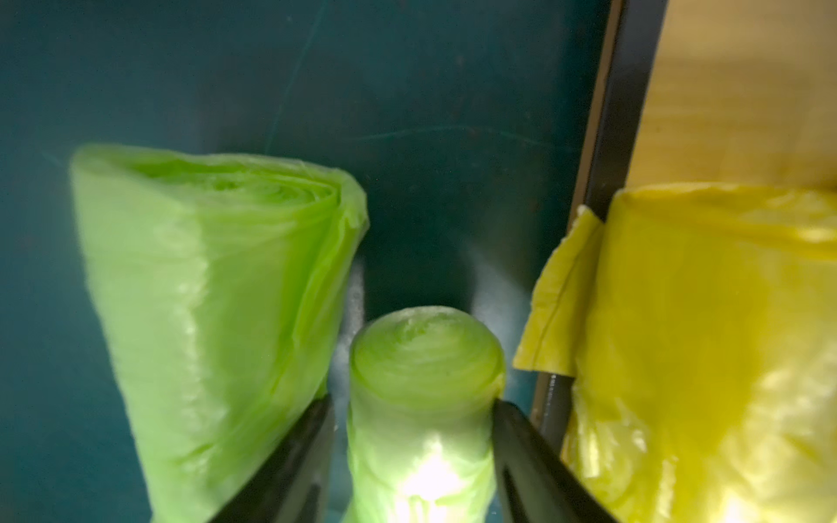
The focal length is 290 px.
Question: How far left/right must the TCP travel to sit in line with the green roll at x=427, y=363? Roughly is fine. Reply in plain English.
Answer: Best guess: 4 millimetres right.

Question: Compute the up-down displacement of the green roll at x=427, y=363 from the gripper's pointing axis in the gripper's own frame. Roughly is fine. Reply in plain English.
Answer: Target offset 21 millimetres up.

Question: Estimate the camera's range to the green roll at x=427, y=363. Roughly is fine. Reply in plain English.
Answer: It's about 88 millimetres away.

